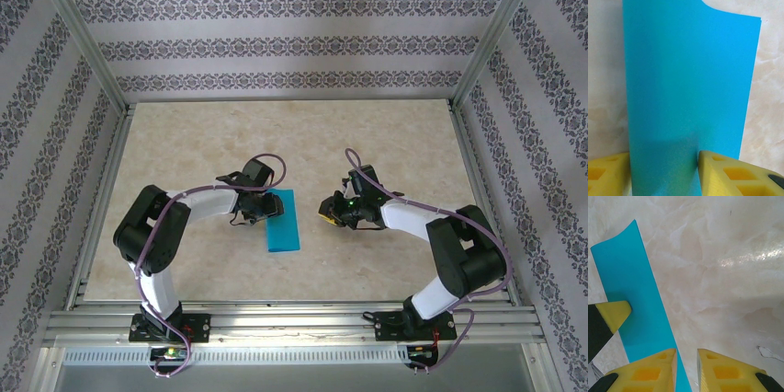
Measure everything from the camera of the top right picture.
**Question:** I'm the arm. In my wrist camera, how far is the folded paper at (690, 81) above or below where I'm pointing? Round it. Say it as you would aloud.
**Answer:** up by four centimetres

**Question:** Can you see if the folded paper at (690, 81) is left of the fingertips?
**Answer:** no

